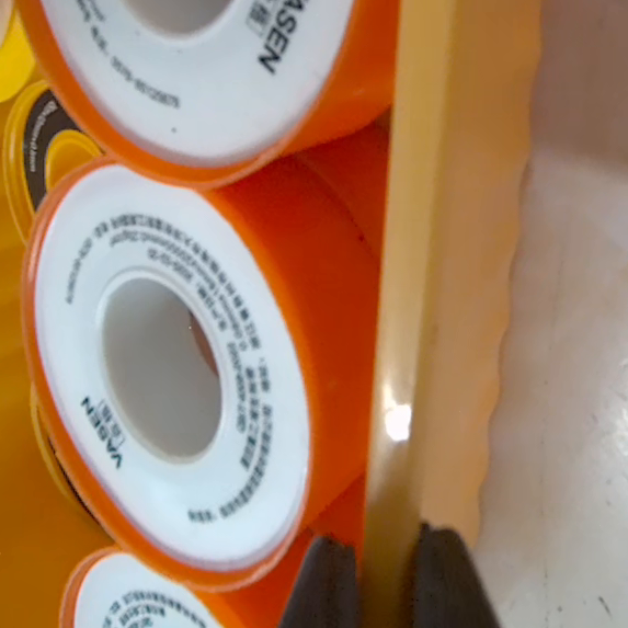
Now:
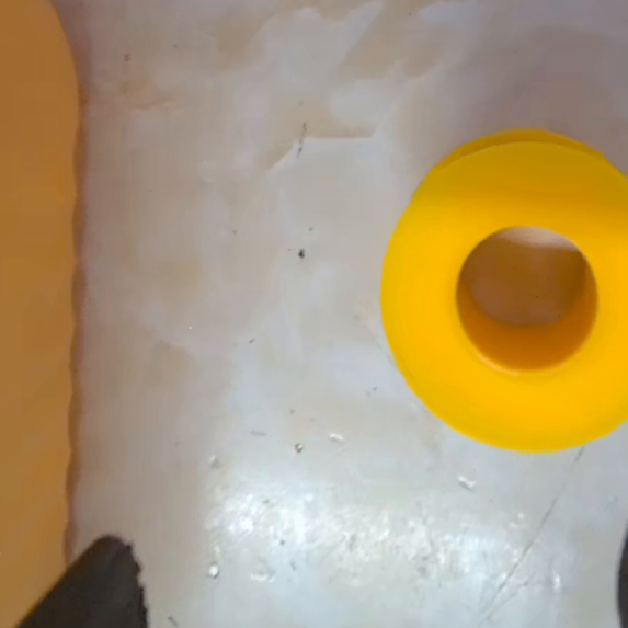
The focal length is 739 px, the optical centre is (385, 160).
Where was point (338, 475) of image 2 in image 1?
out of view
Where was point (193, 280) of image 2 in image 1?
out of view
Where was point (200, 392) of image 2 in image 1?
out of view
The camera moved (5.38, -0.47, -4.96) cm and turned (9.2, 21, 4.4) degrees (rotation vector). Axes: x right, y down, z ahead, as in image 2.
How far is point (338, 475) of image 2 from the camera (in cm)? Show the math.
Same point in image 1: out of view, so can't triangulate
Depth ≈ 18.3 cm
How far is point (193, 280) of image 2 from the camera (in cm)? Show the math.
Same point in image 1: out of view, so can't triangulate
Depth ≈ 18.4 cm
